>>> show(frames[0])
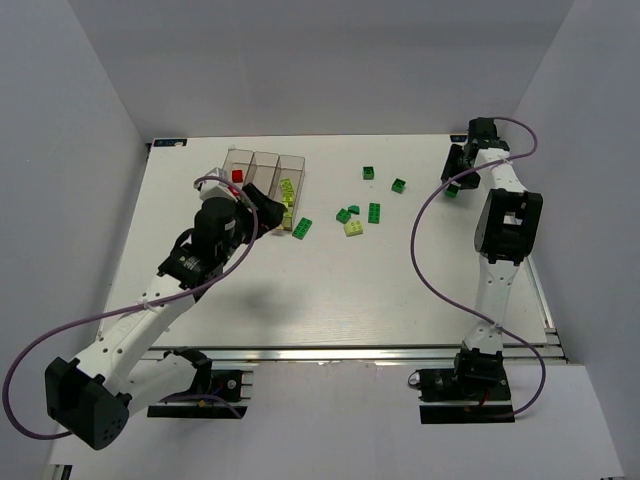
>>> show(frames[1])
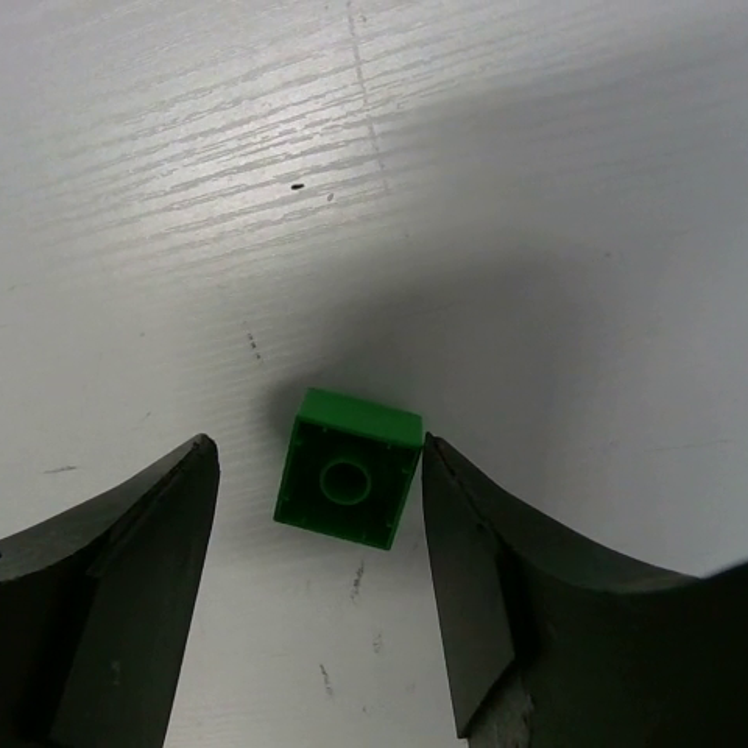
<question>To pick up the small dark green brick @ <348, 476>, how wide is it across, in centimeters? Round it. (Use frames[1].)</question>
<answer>3 cm</answer>
